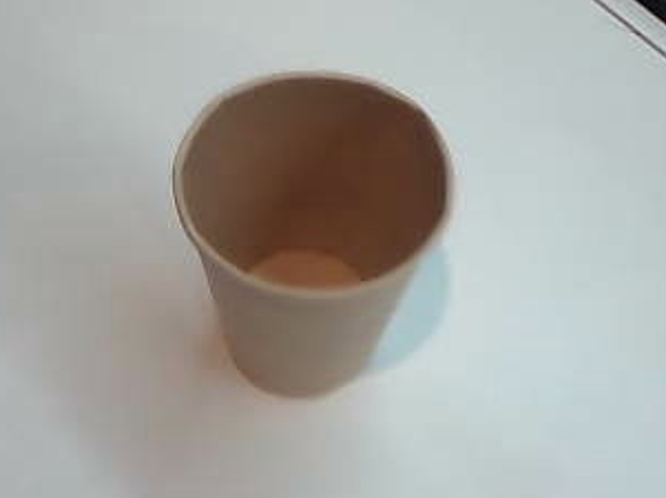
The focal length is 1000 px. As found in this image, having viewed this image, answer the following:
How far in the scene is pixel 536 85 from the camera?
0.418m

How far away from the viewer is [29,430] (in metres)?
0.328

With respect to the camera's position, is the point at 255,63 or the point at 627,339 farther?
the point at 255,63

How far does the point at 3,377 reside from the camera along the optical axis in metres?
0.337

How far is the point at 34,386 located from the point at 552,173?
206 mm

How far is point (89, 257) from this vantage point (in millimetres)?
362

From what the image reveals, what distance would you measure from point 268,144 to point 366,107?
3.3 cm

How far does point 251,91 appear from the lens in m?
0.290

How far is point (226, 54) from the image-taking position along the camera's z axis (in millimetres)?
415

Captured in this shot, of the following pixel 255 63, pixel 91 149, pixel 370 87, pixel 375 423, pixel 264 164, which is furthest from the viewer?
pixel 255 63

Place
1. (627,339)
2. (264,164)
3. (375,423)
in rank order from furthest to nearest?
(627,339), (375,423), (264,164)

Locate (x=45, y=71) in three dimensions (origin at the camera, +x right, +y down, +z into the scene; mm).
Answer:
(-115, -71, 403)

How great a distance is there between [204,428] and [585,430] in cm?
12.6

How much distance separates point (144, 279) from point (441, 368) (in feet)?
0.354

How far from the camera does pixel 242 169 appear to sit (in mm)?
308

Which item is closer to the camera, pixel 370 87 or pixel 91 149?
pixel 370 87

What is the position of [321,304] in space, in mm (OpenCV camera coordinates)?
(-3, 14, 259)

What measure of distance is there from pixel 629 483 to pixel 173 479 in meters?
0.146

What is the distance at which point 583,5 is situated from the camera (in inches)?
17.50

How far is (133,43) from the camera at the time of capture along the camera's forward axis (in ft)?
1.359

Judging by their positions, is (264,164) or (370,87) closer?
(370,87)

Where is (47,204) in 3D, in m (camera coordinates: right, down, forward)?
(-0.104, -0.016, 0.372)

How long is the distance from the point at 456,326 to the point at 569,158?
9.2 centimetres
